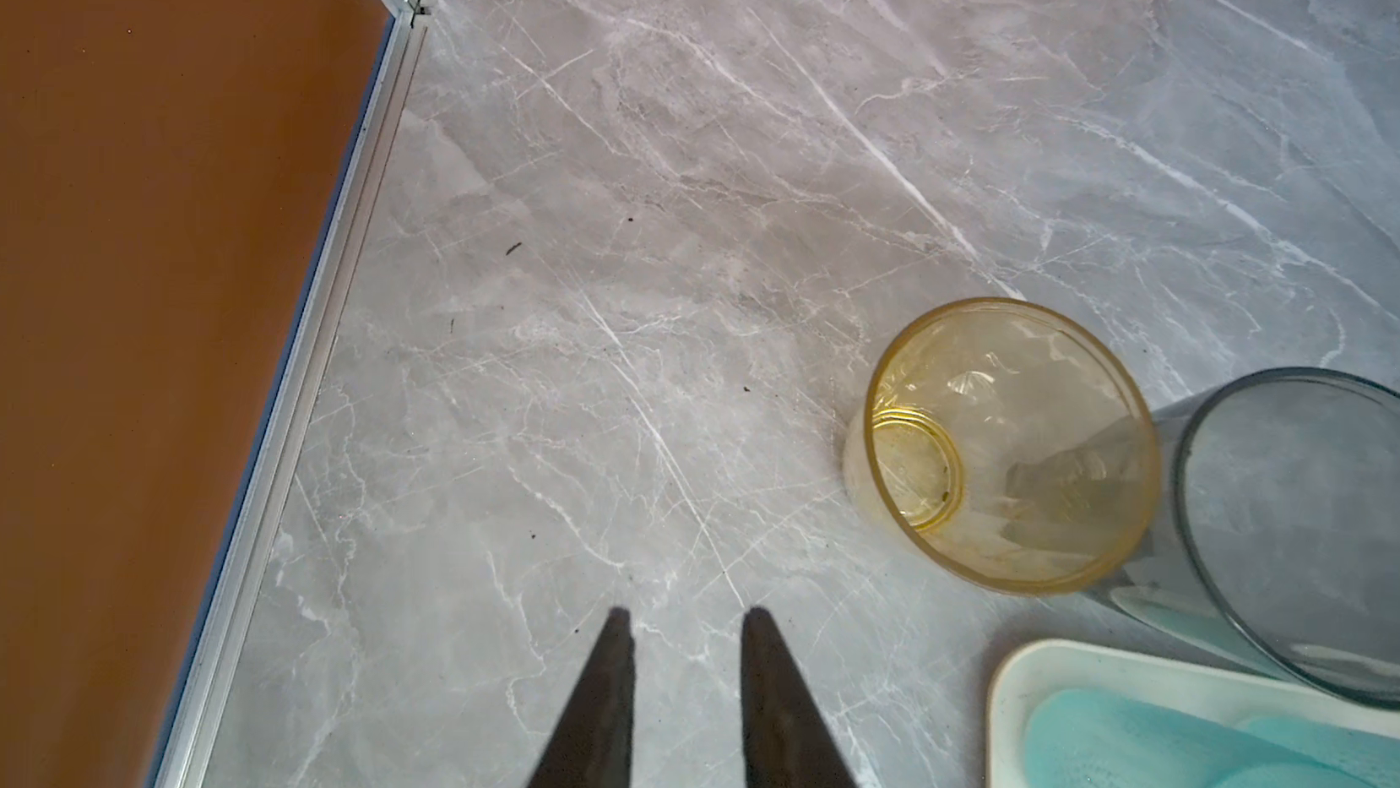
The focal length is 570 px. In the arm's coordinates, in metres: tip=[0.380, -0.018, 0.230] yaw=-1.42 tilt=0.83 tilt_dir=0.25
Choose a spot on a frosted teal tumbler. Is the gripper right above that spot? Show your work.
Frosted teal tumbler: pixel (1128, 766)
Spot straight below the gripper: (727, 577)
Gap right in the image ≈ 0.132 m
Gap up in the image ≈ -0.048 m
Image right, in the arm's axes = (cos(yaw), sin(yaw)) = (cos(-1.42), sin(-1.42)) = (0.150, -0.989)
Image up, in the arm's axes = (-sin(yaw), cos(yaw)) = (0.989, 0.150)
Move = gap right × image right + gap up × image up = 0.132 × (0.150, -0.989) + (-0.048) × (0.989, 0.150) = (-0.028, -0.138) m
Target = tip + move = (0.380, -0.018) + (-0.028, -0.138) = (0.352, -0.156) m
Length of the move = √((-0.028)² + (-0.138)²) = 0.141 m
Lined up (within 0.02 m)? 0.141 ≥ 0.02, so no
